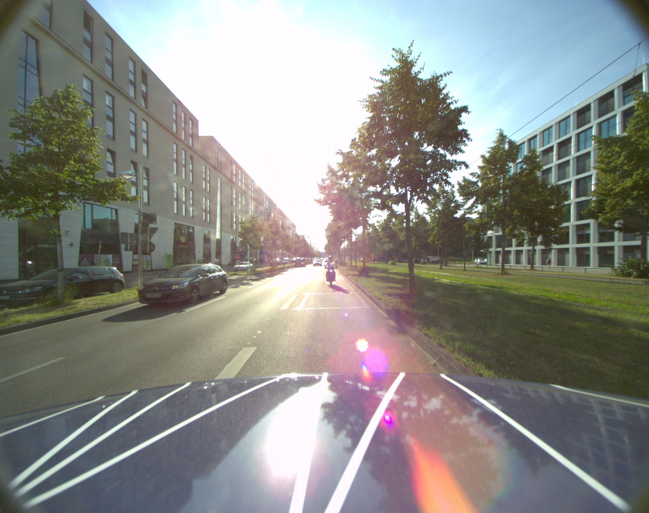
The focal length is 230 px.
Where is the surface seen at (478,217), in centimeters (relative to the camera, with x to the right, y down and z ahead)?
(1362, -369, 2030)

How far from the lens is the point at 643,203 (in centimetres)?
1604

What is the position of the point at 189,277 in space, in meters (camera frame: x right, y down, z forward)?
(-5.99, 0.83, 10.03)

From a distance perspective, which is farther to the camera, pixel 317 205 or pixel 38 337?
pixel 317 205

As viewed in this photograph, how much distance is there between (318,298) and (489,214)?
17.8 metres

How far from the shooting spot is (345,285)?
13579 millimetres

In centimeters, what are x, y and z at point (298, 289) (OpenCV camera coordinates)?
(-148, 168, 1235)

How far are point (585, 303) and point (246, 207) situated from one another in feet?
211

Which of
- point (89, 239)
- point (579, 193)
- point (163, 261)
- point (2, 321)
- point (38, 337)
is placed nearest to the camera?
point (38, 337)

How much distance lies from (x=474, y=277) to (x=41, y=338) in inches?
872

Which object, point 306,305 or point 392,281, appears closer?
point 306,305

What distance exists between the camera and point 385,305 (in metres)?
7.08

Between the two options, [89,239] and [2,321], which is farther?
[89,239]

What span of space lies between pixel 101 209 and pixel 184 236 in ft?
101

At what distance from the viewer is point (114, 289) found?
11.5 metres

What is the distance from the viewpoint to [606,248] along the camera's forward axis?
30.7 m

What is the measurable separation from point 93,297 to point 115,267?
16.3 m

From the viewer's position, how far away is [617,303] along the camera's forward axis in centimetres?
759

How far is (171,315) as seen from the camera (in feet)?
24.3

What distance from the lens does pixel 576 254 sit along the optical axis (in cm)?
3443

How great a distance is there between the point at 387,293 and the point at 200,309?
23.6 feet

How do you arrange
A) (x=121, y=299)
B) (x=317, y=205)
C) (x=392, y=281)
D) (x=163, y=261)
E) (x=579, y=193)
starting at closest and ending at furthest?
(x=121, y=299), (x=392, y=281), (x=317, y=205), (x=163, y=261), (x=579, y=193)

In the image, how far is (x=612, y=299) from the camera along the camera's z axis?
8.22 metres
